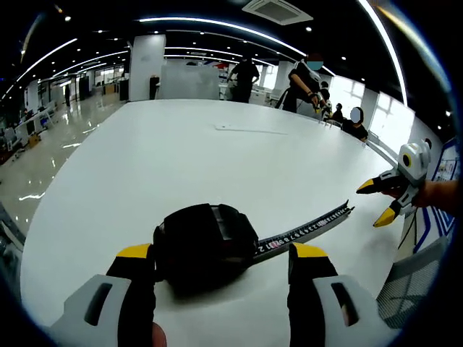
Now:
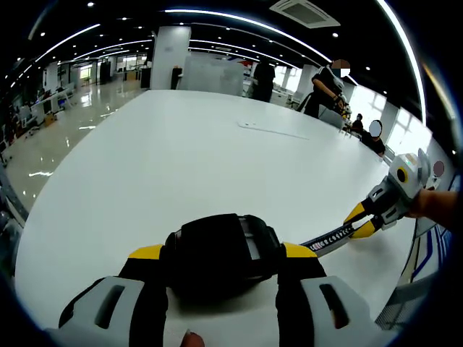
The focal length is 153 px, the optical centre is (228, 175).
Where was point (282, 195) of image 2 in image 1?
[263, 188]
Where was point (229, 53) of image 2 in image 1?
[205, 57]
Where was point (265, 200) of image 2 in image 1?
[246, 195]
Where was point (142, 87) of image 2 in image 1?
[121, 100]
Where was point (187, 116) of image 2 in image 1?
[167, 124]
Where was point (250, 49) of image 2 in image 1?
[225, 51]
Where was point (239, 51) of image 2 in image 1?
[214, 55]
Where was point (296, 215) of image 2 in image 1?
[278, 205]
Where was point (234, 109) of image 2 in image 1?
[211, 113]
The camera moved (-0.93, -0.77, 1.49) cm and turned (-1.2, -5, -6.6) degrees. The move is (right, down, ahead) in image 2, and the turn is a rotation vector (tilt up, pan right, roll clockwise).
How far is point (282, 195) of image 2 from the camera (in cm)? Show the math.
Match in image 1: (263, 188)
Lens distortion: small
With the camera's turn undone = (263, 188) rotated by (1.2, 5, 6.6) degrees = (276, 190)
Disparity in x = 276 - 282 = -6 px, too small to triangulate
Depth by eye: about 24.7 cm
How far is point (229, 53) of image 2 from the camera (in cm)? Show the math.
Match in image 1: (205, 57)
Lens distortion: too large to triangulate
Depth by eye: about 476.1 cm
